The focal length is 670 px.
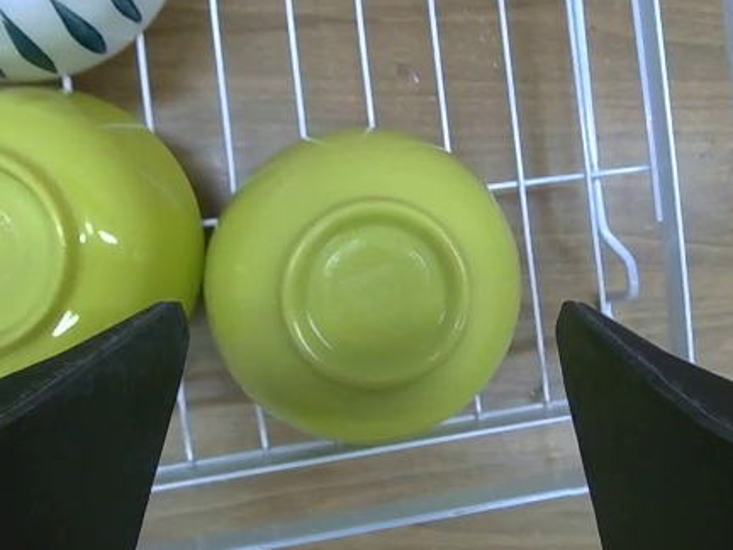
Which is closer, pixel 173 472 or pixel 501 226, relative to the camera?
pixel 501 226

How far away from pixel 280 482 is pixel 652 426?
0.722ft

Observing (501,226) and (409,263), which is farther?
(501,226)

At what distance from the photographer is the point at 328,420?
0.20 m

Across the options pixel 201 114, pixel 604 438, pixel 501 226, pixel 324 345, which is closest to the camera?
pixel 604 438

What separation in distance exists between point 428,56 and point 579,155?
8.1 cm

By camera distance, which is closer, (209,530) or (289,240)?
(289,240)

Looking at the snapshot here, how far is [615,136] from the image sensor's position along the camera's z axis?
0.29m

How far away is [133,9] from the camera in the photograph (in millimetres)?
215

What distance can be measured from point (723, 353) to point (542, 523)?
114mm

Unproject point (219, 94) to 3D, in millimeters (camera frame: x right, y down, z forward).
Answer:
(-62, -77, 280)

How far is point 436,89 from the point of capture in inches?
11.25

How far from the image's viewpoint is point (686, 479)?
0.08 metres

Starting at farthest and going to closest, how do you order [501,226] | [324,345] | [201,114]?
[201,114] → [501,226] → [324,345]

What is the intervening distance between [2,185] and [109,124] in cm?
4.1

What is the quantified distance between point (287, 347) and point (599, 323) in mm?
93

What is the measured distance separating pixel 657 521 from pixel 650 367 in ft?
0.07

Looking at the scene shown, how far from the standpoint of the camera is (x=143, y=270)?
19.9cm

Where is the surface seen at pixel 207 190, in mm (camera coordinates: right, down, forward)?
(-67, -36, 282)

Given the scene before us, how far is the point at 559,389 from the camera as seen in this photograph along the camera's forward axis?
296mm

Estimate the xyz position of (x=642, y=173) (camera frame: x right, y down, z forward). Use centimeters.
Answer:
(12.5, -4.6, 29.3)

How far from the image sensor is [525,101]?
28.9 centimetres

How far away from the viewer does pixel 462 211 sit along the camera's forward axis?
0.20 m
